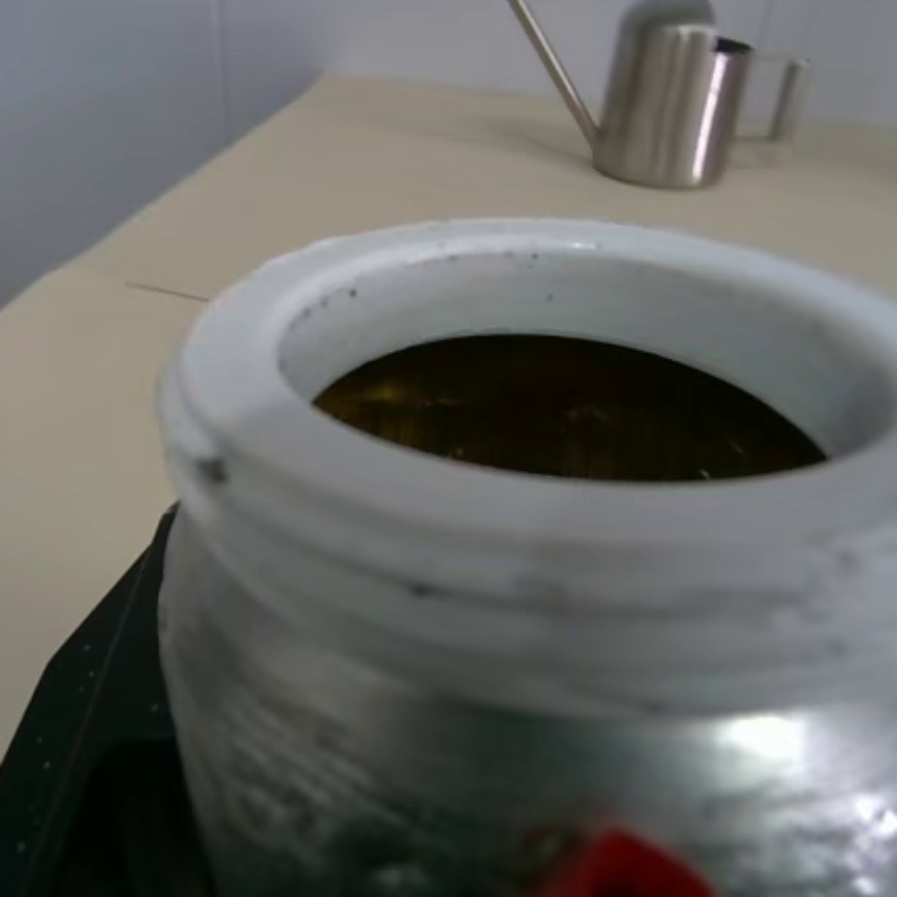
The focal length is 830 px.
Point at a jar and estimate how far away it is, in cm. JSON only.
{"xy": [580, 626], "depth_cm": 6.1}
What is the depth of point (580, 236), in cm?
7.2
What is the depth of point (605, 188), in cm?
46.6
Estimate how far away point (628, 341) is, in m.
0.073
